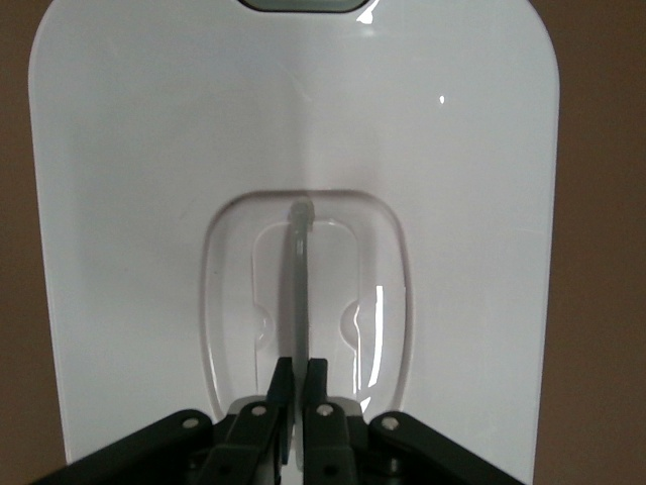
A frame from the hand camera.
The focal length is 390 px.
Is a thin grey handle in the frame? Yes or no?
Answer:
yes
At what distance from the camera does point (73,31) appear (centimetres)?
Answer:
16.2 cm
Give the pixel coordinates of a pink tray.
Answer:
no pink tray in this image
